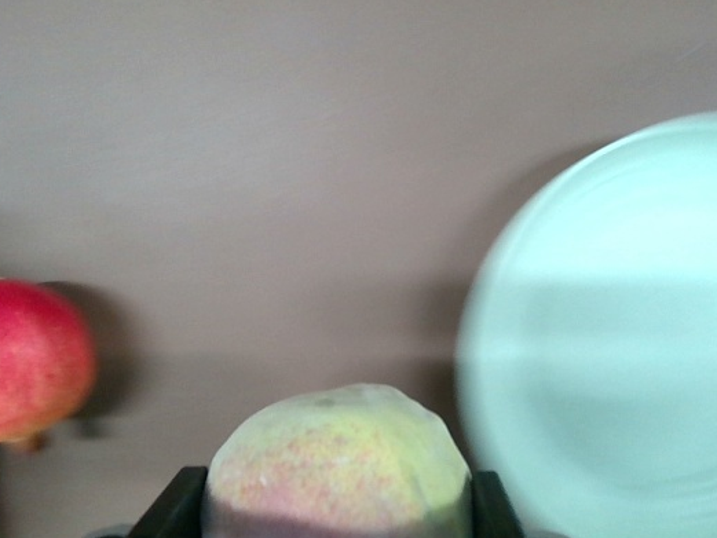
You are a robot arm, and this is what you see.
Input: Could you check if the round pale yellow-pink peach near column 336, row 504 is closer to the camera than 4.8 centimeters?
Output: No.
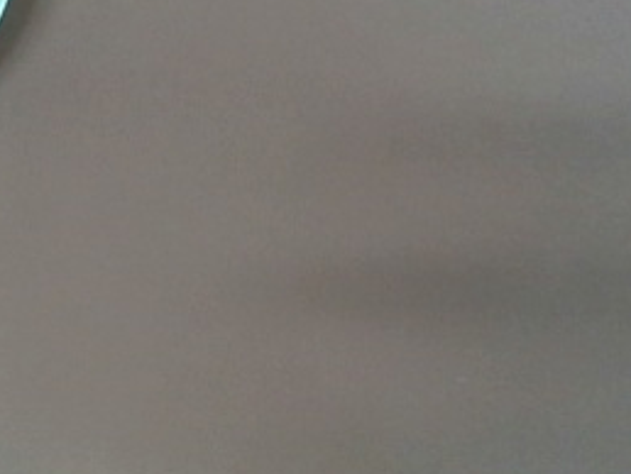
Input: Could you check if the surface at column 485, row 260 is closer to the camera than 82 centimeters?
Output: Yes.
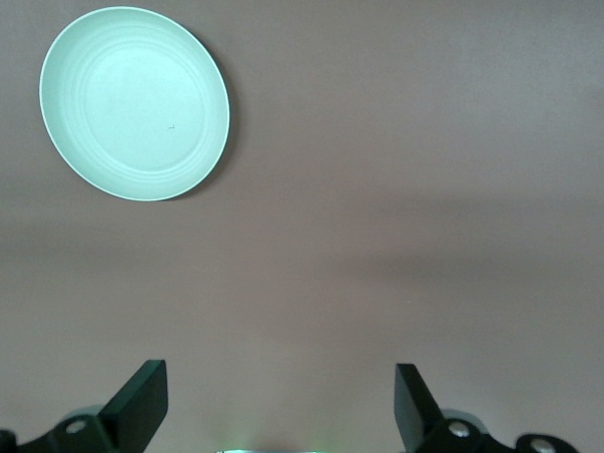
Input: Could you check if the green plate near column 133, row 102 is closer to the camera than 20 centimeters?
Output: No.
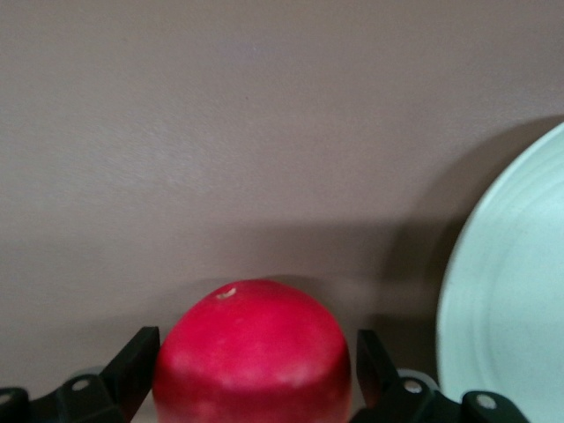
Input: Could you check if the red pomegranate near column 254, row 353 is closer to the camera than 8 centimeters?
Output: No.
